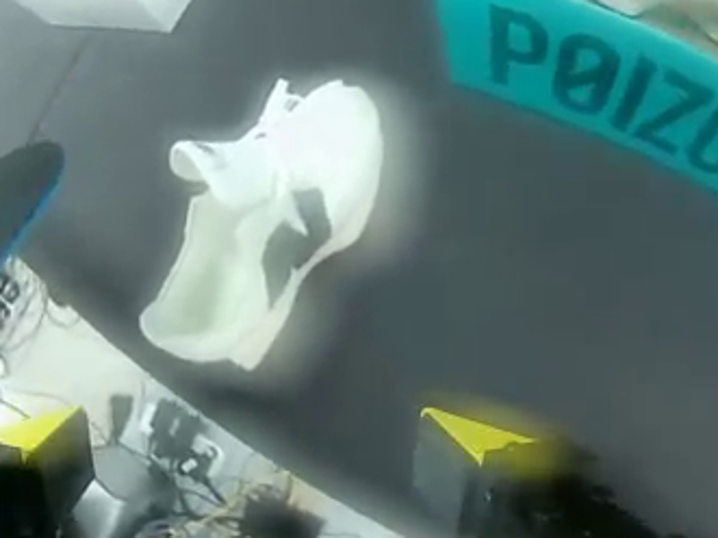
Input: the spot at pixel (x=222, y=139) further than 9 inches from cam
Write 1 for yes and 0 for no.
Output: 1
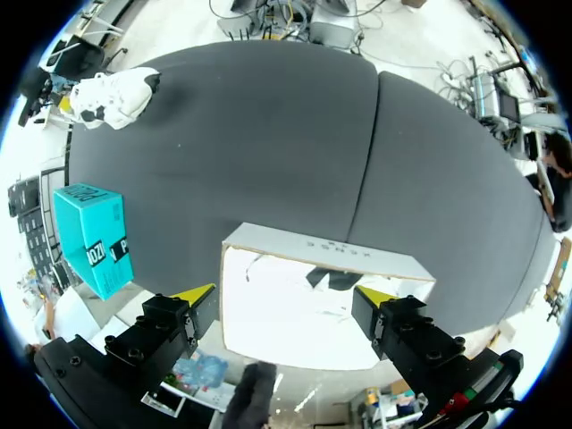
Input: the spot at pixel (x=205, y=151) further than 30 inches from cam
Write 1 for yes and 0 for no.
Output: 0
